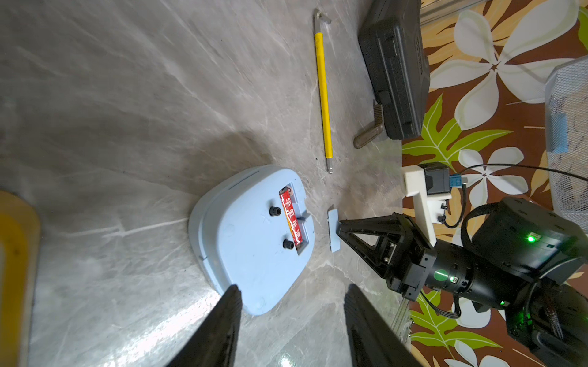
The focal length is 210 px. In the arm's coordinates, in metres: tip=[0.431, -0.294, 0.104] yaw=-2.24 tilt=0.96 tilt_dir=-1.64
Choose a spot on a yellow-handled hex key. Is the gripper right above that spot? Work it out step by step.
Yellow-handled hex key: pixel (319, 17)
Where the gripper would land: (233, 270)
Gap right in the image ≈ 0.135 m
Gap up in the image ≈ 0.237 m
Image right, in the arm's axes = (cos(yaw), sin(yaw)) = (cos(-2.24), sin(-2.24)) = (-0.620, -0.784)
Image up, in the arm's axes = (-sin(yaw), cos(yaw)) = (0.784, -0.620)
Move = gap right · image right + gap up · image up = 0.135 · (-0.620, -0.784) + 0.237 · (0.784, -0.620) = (0.102, -0.253) m
Goal = tip + move = (0.431, -0.294) + (0.102, -0.253) = (0.533, -0.547) m
Distance to move = √(0.102² + (-0.253)²) = 0.273 m
Lined up (within 0.02 m)? 0.273 ≥ 0.02, so no
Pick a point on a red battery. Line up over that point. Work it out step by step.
Red battery: pixel (284, 195)
Where the gripper would land: (233, 270)
Gap right in the image ≈ 0.046 m
Gap up in the image ≈ 0.042 m
Image right, in the arm's axes = (cos(yaw), sin(yaw)) = (cos(-2.24), sin(-2.24)) = (-0.620, -0.784)
Image up, in the arm's axes = (-sin(yaw), cos(yaw)) = (0.784, -0.620)
Move = gap right · image right + gap up · image up = 0.046 · (-0.620, -0.784) + 0.042 · (0.784, -0.620) = (0.004, -0.062) m
Goal = tip + move = (0.431, -0.294) + (0.004, -0.062) = (0.435, -0.356) m
Distance to move = √(0.004² + (-0.062)²) = 0.062 m
Already lined up (within 0.02 m)? 0.062 ≥ 0.02, so no
